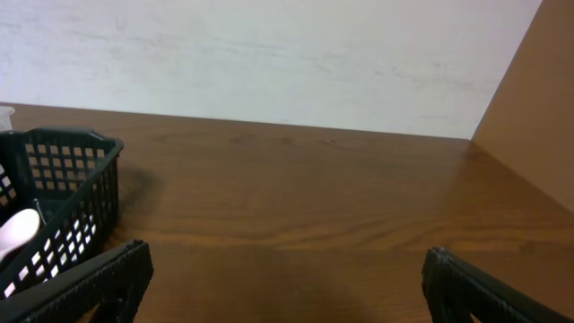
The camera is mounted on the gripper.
1. My fingers vs the black basket located at (58,161): how far apart, left to right? A rough figure will do.
27 centimeters left
2. left or right of the jaws: the white spoon located at (19,230)
left
3. What's the approach distance from the fingertips to the black basket located at (58,161)? A rough figure will do.
24 centimeters
